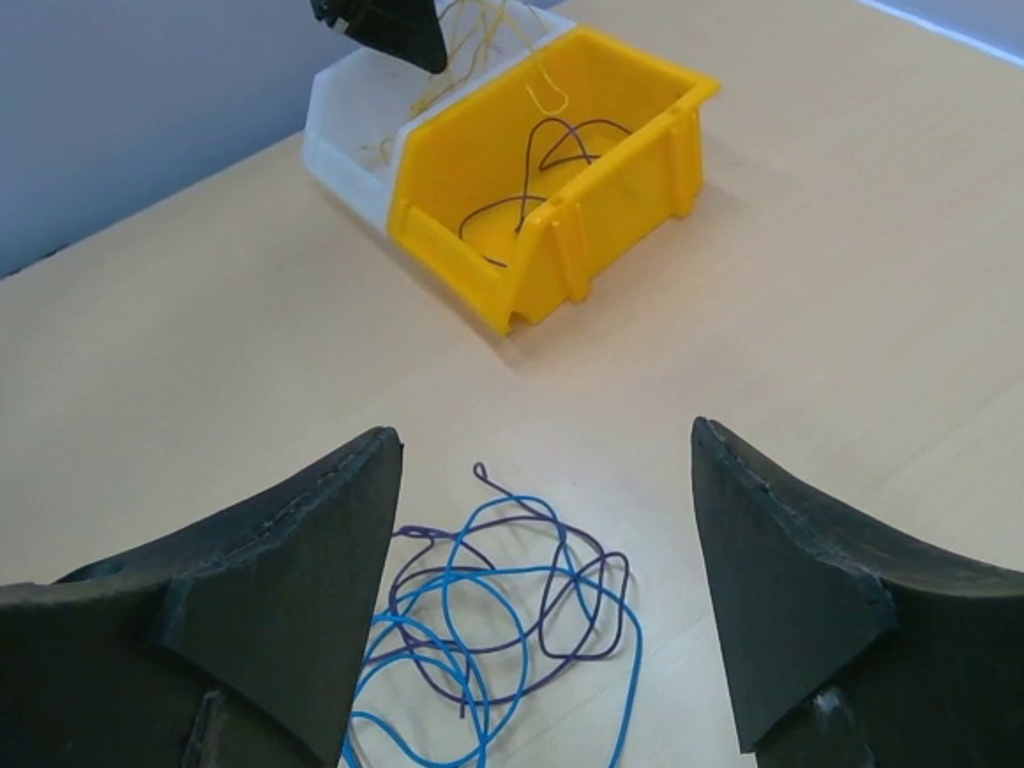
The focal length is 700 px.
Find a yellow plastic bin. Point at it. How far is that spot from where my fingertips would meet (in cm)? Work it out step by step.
Where the fingertips would meet: pixel (544, 439), depth ~ 14.9 cm
Yellow plastic bin: pixel (461, 172), depth ~ 42.7 cm
Forward = object depth - fingertip depth = 42.7 - 14.9 = 27.8 cm
Right of the fingertips ~ -6.0 cm
Down from the fingertips ~ -12.8 cm
Straight-line distance = sqrt(forward**2 + right**2 + down**2) = sqrt(27.8**2 + (-6.0)**2 + (-12.8)**2) = 31.2 cm
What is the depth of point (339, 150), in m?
0.47
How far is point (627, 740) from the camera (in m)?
0.27
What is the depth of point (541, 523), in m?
0.33
